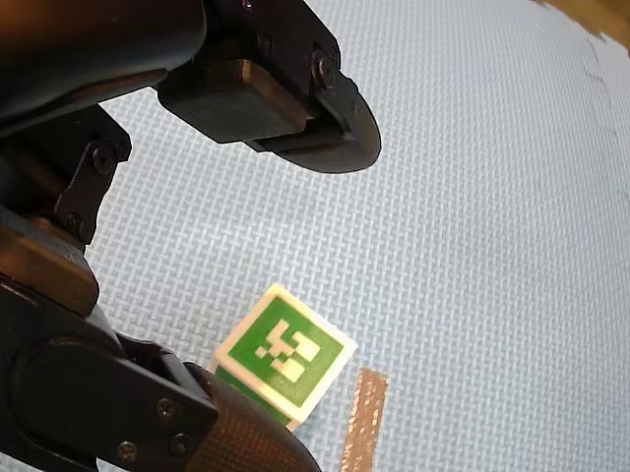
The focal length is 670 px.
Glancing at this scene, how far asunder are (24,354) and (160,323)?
0.500ft

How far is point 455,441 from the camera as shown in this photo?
0.23m

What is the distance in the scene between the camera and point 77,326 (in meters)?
0.08

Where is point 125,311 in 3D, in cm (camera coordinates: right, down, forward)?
(-5.0, 1.5, 23.1)

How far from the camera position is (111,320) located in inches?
8.93

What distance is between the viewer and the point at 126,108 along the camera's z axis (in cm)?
27.8

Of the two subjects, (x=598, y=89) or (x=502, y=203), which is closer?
(x=502, y=203)

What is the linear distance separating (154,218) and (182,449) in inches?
6.78

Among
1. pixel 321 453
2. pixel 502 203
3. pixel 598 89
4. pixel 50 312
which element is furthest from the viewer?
pixel 598 89

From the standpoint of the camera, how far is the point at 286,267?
0.842 ft

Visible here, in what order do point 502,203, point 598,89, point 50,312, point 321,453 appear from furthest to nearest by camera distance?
point 598,89, point 502,203, point 321,453, point 50,312

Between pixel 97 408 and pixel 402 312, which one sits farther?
pixel 402 312

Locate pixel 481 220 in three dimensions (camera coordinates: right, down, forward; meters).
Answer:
(0.100, -0.023, 0.298)

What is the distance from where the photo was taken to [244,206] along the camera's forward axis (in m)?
0.27

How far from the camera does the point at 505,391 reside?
252 mm

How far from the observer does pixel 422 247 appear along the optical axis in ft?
0.92

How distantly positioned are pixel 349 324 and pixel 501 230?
0.10 metres

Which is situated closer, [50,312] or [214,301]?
[50,312]

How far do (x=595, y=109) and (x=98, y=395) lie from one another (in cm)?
40.9

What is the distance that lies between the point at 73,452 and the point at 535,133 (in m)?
0.34

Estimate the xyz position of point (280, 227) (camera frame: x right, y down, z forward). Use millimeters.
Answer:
(5, -17, 266)

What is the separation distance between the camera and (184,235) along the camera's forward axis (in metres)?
0.25

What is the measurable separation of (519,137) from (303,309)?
0.670 feet
